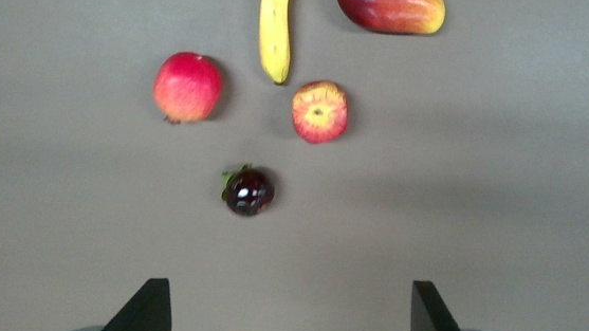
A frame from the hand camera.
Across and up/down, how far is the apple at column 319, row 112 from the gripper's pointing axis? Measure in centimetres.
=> 1.4 cm to the right, 7.5 cm up
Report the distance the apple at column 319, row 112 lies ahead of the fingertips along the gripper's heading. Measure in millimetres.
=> 290 mm
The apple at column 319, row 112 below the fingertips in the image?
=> no
